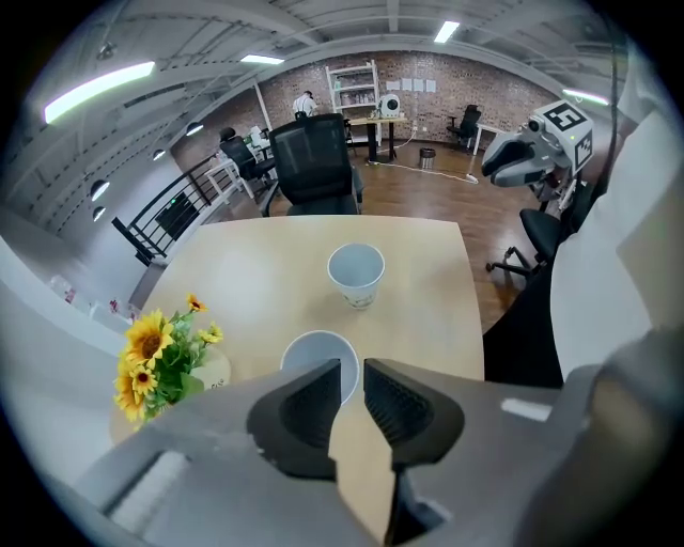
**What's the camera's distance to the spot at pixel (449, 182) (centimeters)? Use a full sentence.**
The z-distance from the camera to the spot at pixel (449, 182) is 183.0cm.

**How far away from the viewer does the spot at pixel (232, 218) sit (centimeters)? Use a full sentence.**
Looking through the camera, the spot at pixel (232, 218) is about 206.8cm away.

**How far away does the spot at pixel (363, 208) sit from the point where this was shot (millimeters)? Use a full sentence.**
The spot at pixel (363, 208) sits 1622mm from the camera.

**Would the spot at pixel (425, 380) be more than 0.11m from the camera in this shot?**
No

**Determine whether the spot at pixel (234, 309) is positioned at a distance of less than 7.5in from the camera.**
No

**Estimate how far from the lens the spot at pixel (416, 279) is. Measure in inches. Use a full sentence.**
Seen from the camera, the spot at pixel (416, 279) lies at a depth of 11.0in.

